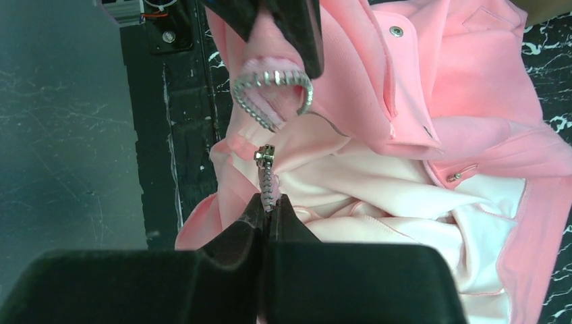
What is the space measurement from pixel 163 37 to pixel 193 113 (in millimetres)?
131

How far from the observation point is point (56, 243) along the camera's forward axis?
0.426m

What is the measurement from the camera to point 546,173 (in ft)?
1.308

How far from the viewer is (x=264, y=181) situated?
12.5cm

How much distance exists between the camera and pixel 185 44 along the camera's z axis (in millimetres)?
457

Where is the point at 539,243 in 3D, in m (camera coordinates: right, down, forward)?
(0.375, 0.116, 0.429)

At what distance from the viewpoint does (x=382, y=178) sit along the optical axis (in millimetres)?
409

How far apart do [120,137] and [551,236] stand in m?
0.665

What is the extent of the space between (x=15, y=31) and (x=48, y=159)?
21.6cm

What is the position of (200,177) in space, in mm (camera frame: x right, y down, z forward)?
(-130, 19, 442)

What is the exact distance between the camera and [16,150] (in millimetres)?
441

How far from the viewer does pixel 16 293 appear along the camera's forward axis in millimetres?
31

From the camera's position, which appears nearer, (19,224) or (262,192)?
(262,192)

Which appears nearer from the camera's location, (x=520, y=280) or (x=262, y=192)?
(x=262, y=192)

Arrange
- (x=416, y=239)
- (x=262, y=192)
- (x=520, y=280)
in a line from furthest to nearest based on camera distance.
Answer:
(x=520, y=280) > (x=416, y=239) > (x=262, y=192)

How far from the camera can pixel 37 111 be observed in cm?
44.7

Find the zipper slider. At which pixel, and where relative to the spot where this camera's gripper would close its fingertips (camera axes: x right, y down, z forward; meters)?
[264,154], offset (-0.001, -0.022, -0.023)

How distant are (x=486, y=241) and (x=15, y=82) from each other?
74.2cm
